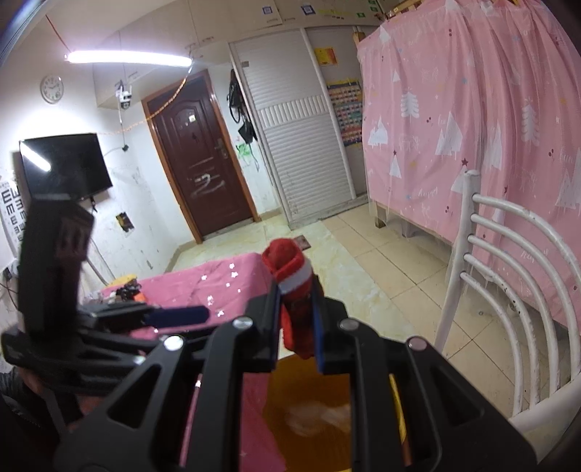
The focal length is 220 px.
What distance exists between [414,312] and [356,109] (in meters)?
1.942

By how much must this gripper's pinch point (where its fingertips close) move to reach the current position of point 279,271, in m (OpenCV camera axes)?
(-0.008, -0.016, -0.024)

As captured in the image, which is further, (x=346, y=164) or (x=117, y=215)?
(x=346, y=164)

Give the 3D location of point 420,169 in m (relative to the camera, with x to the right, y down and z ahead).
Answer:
(0.722, -0.341, 1.107)

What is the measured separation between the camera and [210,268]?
0.431 m

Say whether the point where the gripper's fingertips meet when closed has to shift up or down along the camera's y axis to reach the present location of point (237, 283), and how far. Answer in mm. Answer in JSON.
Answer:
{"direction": "down", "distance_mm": 55}

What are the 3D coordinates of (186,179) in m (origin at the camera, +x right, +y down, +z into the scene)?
(-1.325, -0.607, 2.487)

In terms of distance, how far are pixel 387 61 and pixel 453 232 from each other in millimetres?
1105

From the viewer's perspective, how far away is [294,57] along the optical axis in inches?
65.33

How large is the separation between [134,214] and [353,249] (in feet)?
6.970

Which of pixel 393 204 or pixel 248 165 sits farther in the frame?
pixel 248 165

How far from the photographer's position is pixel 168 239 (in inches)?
98.36

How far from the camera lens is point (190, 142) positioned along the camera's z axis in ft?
7.709

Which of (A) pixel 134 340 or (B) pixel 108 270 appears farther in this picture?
(B) pixel 108 270

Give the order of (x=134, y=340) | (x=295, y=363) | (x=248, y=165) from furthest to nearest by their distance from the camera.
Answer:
(x=248, y=165) > (x=295, y=363) > (x=134, y=340)

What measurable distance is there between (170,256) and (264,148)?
169.4 cm

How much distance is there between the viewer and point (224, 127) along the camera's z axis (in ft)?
7.572

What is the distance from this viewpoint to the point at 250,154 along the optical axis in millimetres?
2492

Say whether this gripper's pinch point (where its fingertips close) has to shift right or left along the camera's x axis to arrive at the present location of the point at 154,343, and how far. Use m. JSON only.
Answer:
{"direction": "left", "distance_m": 0.076}

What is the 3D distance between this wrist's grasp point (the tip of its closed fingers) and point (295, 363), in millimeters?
272

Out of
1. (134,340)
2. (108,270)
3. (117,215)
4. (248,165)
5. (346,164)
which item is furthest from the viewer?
(248,165)

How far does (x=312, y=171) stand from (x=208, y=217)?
1459 millimetres

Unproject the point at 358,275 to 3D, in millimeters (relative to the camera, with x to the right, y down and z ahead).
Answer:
(417, 298, 1394)

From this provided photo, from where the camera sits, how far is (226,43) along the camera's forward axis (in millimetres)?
1491

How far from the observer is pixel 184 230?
8.699ft

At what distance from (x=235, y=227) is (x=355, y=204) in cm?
151.3

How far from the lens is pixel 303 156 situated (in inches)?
80.31
